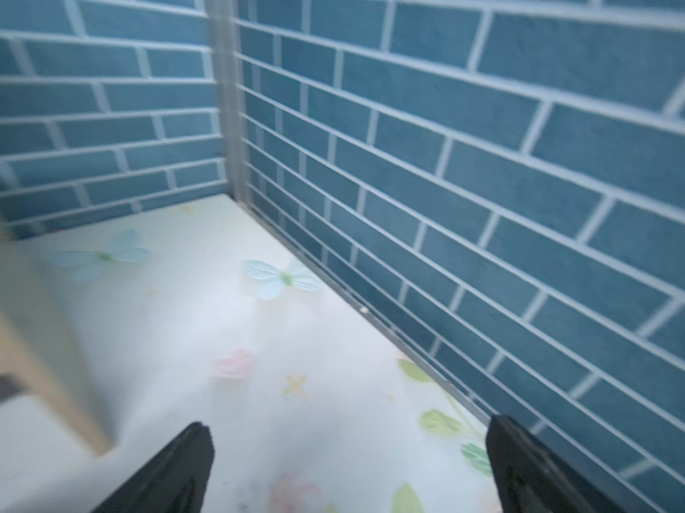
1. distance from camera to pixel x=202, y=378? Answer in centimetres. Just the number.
28.7
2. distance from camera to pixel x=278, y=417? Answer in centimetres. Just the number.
27.0
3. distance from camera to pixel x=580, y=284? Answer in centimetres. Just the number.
23.6
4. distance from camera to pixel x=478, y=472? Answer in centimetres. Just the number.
26.2
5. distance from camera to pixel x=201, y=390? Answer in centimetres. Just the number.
27.8
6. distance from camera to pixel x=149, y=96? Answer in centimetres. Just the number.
44.9
